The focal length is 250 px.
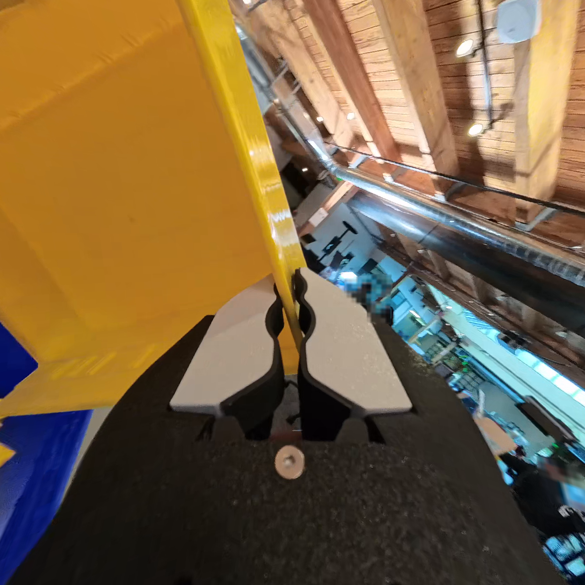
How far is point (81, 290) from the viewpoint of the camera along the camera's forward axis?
234 millimetres

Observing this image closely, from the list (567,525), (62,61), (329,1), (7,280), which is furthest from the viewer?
(329,1)

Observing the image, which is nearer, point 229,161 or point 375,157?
point 229,161

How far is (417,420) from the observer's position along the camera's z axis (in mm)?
61

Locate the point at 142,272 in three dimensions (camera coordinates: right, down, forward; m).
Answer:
(-0.135, -0.018, 0.221)

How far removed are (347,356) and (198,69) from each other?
0.648 ft

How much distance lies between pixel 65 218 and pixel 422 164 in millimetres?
5225

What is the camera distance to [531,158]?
7.698ft

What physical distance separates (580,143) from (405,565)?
3.73m

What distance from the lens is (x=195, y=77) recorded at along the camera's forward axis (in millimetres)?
160

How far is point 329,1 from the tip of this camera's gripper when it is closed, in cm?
456.9

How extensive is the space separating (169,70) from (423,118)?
3.88 meters

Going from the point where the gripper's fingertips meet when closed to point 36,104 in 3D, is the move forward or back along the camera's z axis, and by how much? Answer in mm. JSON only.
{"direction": "forward", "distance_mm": 29}

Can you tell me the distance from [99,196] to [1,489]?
34.5 cm

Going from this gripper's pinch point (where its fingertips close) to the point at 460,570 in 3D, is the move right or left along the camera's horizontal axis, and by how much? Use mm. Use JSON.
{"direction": "right", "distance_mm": 26}

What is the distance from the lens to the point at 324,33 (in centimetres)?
316.0

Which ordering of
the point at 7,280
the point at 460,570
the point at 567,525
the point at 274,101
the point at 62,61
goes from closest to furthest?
1. the point at 460,570
2. the point at 62,61
3. the point at 7,280
4. the point at 567,525
5. the point at 274,101

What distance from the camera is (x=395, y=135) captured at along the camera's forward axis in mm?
4290

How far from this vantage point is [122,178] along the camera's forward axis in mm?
190

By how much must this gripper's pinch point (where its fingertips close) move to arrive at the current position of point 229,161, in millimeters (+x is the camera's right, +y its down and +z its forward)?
(-45, -85, 34)

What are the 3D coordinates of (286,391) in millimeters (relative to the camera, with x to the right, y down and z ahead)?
(-51, 890, 2217)

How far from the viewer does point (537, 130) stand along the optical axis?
7.104 ft

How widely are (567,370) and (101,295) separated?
7.53 metres

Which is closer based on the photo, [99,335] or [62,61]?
[62,61]

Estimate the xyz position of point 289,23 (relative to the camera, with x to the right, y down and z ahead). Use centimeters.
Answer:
(-4.1, -426.7, 390.0)

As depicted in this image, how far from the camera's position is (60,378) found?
0.655 ft

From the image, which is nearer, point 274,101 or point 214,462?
point 214,462
